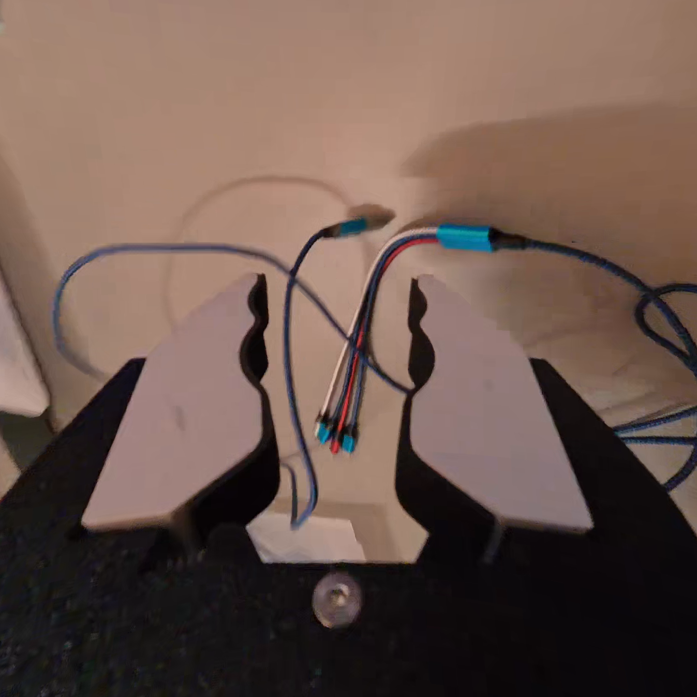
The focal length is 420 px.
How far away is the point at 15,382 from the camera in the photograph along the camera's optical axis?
408 mm

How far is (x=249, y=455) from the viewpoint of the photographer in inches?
2.82

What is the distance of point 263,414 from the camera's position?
0.259 feet

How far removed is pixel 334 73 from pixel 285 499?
1.044ft

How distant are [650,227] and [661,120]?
0.149 ft

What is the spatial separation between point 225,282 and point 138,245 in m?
0.07

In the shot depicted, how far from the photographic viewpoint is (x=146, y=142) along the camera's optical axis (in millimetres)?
247

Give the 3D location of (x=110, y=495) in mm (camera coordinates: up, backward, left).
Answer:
(-22, -65, 37)

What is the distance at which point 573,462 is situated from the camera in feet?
0.24

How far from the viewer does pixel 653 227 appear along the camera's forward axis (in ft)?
0.62

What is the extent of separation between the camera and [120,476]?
68 mm

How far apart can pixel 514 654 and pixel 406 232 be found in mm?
187

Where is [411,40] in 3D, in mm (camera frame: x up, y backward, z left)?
(143, -181, -29)

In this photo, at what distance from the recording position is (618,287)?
0.679ft

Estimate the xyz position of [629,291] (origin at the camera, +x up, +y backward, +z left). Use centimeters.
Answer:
(2.9, -20.6, -13.8)

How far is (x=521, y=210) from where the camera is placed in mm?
203

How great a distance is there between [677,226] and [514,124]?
86 millimetres
